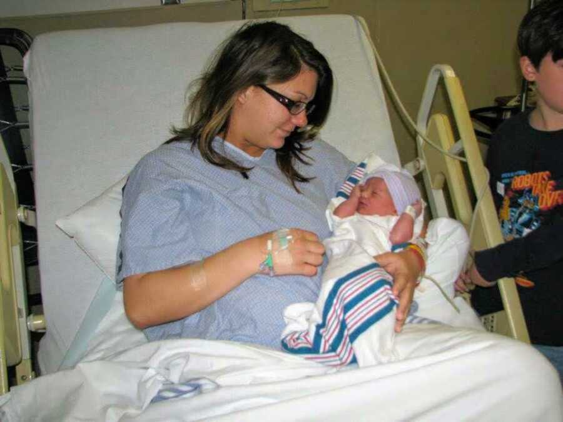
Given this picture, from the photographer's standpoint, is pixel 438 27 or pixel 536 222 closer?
pixel 536 222

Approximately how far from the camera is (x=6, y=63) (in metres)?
2.45

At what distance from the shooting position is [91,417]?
3.96ft

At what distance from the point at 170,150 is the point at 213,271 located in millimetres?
391

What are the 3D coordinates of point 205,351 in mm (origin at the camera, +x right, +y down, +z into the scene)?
(-175, 323, 1197)

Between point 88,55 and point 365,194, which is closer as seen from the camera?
point 365,194

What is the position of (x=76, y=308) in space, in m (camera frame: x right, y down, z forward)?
(-0.64, 0.31, 1.64)

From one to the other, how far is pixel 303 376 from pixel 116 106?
1.16 m

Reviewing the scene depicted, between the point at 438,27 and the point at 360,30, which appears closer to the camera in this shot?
the point at 360,30

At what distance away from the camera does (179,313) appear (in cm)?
124

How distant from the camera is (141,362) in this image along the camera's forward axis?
130 cm

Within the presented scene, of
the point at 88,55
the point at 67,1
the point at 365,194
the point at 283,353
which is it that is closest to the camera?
the point at 283,353

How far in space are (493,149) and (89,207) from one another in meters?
1.30

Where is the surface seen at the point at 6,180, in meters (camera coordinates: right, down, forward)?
(-0.84, -0.09, 1.58)

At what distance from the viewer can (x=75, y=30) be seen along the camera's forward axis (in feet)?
6.14

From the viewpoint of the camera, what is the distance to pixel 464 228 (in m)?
1.52

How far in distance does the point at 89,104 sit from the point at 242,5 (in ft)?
3.67

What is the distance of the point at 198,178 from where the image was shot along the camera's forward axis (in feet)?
4.53

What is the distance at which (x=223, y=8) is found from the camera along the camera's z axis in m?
2.58

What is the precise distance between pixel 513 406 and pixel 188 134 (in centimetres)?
106

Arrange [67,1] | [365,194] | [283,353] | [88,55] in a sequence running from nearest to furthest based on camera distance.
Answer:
[283,353] → [365,194] → [88,55] → [67,1]

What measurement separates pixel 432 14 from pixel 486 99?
1.98ft

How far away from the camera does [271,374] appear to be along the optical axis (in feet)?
3.76
